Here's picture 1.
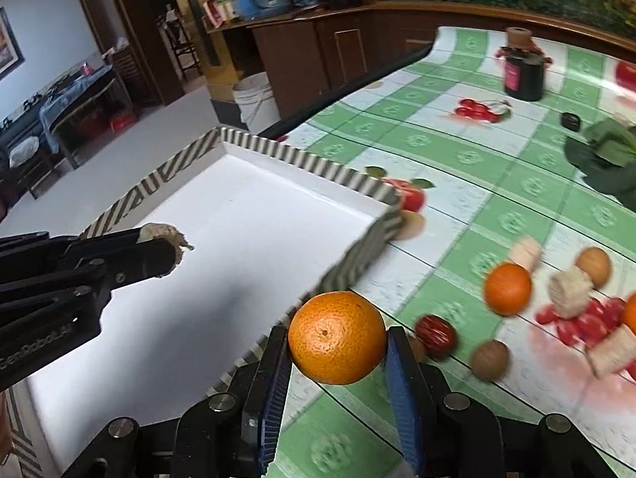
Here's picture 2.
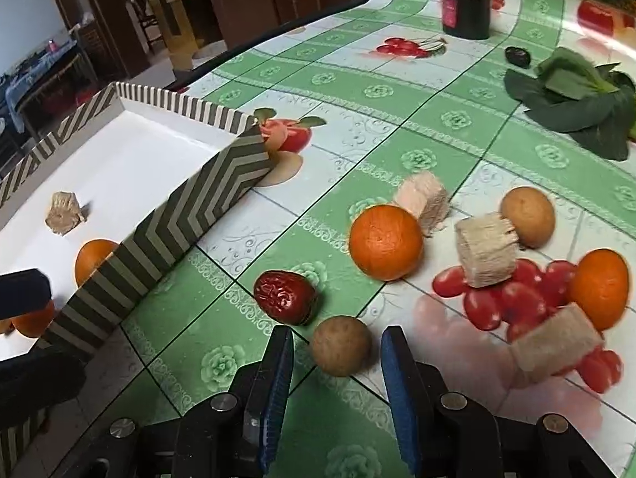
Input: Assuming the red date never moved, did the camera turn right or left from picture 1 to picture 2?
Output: Right.
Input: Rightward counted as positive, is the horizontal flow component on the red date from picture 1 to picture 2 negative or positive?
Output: Negative.
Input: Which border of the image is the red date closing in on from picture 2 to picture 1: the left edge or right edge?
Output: Right edge.
